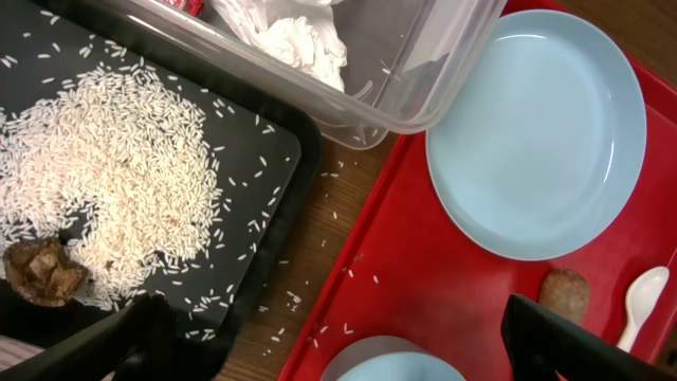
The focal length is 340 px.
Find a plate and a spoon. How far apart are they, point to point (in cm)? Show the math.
Plate: at (534, 127), depth ~ 27.3 cm
Spoon: at (646, 296), depth ~ 29.8 cm
Difference across the image ~ 18.3 cm
Depth difference = 29.8 - 27.3 = 2.5 cm
Straight-line distance = sqrt(difference across the image**2 + depth difference**2) = sqrt(18.3**2 + 2.5**2) = 18.5 cm
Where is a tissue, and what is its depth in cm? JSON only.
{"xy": [290, 38], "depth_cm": 21.7}
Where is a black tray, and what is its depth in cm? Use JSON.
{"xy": [302, 189], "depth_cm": 24.3}
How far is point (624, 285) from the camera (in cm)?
30.2
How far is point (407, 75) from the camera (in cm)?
22.1
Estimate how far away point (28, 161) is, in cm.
21.6
